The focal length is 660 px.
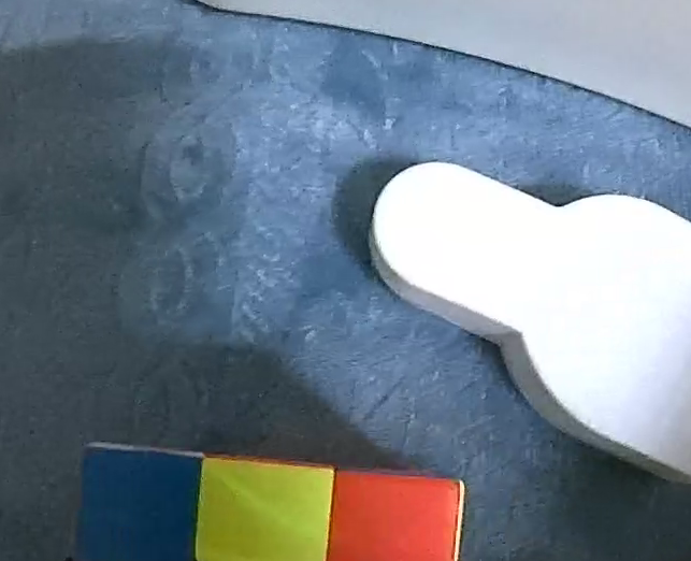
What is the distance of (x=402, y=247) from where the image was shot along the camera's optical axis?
0.427ft

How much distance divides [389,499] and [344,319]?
0.195ft

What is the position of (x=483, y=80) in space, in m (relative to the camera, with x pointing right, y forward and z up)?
(0.035, 0.158, 0.050)

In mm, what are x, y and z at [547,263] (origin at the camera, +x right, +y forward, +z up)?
(41, 130, 4)

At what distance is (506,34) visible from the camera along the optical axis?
148 mm

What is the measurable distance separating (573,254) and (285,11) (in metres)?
0.090

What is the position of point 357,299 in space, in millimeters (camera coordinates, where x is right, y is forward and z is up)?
(3, 142, -4)

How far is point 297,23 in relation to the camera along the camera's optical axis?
0.160 m

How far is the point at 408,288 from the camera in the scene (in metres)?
0.133

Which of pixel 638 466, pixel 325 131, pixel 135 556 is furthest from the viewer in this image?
pixel 325 131

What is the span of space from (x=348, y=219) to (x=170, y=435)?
0.199ft

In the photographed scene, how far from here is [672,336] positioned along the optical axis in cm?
12.7

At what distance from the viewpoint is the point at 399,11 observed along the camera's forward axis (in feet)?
0.489

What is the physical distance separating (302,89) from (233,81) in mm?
17

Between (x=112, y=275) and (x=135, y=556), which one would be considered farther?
(x=112, y=275)

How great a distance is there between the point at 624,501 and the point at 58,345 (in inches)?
5.19

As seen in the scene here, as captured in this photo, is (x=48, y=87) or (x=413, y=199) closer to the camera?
(x=413, y=199)

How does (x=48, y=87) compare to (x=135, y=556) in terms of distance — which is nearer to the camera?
(x=135, y=556)

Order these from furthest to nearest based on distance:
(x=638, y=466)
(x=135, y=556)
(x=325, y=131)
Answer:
1. (x=325, y=131)
2. (x=638, y=466)
3. (x=135, y=556)

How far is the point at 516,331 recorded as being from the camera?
0.127 meters

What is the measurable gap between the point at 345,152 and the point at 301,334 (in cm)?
4.4

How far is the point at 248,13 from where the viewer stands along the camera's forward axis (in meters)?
0.161

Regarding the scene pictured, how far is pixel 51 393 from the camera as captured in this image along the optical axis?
134mm
